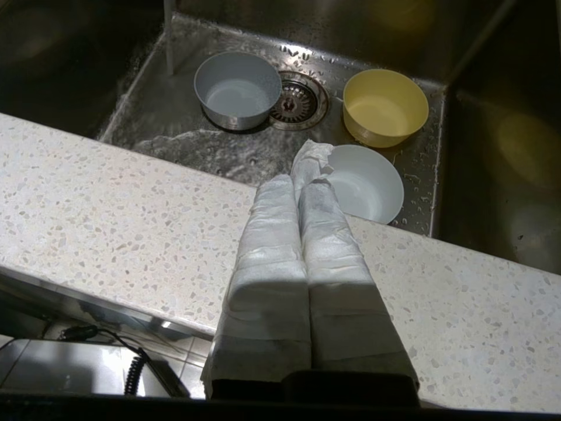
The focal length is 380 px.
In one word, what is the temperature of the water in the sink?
Unknown
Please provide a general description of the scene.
Two gripper fingers wrapped in white material extend over a pale speckled counter toward a metal sink. Three bowls rest in the wet sink near a round drain. Part of a tiled floor and a coiled black cable are visible below the counter.
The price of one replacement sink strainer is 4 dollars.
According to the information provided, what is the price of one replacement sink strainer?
4 dollars
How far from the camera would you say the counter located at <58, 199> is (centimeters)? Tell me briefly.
It's roughly 22.8 cm from the lens.
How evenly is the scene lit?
The lighting is uneven, with a bright counter and dark areas at the sides of the sink.
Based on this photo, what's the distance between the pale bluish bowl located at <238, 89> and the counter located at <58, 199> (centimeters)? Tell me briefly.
Somewhere around 37.8 cm.
